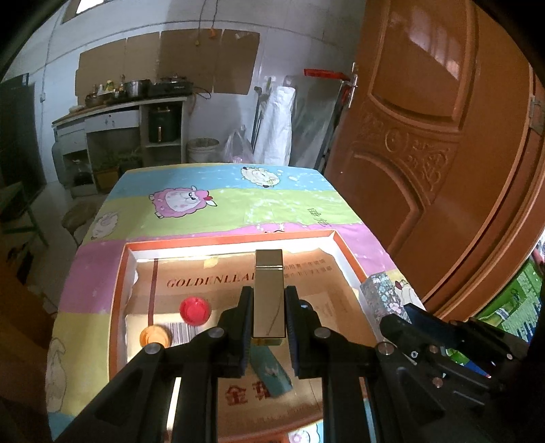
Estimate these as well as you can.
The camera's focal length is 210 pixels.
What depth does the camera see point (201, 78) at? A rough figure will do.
137 cm
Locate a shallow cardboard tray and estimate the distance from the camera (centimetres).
(119, 306), 17 cm
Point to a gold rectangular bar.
(269, 289)
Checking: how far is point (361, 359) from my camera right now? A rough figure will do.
6 cm
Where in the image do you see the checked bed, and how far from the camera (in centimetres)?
I'd need a view that shows the checked bed, and this one doesn't.
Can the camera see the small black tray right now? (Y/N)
N
